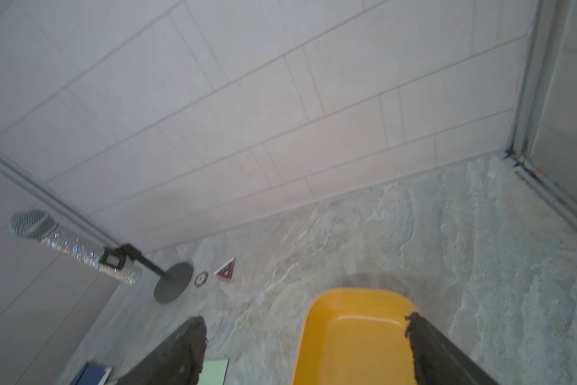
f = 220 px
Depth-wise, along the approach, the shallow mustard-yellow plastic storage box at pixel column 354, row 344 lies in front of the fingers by 154 millimetres.
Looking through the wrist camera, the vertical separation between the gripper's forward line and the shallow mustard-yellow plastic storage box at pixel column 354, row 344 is 258 millimetres down.
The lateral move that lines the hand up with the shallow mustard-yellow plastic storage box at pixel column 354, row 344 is 77 millimetres right.
